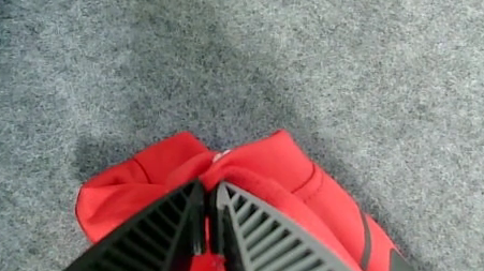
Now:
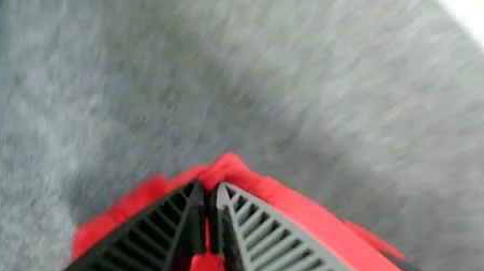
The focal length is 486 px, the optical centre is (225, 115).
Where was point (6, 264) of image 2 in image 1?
[22, 242]
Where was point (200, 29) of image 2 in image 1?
out of view
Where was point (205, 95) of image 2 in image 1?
[248, 57]
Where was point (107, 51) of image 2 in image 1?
[137, 2]
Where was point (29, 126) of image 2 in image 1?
[47, 87]
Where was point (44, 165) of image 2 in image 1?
[64, 132]
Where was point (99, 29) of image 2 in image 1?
out of view
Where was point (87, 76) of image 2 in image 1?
[113, 30]
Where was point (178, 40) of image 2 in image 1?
out of view
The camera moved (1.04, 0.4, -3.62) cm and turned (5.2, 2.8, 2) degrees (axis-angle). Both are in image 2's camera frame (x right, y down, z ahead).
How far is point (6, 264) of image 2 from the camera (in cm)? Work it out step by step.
Same point in image 1: (22, 242)
Lens distortion: small
Without the rotation = (22, 242) rotated by (-5.2, -2.8, -2) degrees = (-7, 302)
Shift in y = 302 − 264 = 38 px
Pixels from centre = 302 − 115 = 187 px
Depth = (focal length × move down − pixels from centre × move ahead) ÷ shift = (486 × 0.4 − 187 × (-3.62)) ÷ 38 = (194.4 − (-676.94)) ÷ 38 = 871.34 ÷ 38 = 22.9 cm
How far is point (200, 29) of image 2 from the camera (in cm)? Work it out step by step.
Same point in image 1: out of view, so can't triangulate
Estimated depth ≈ 27.9 cm
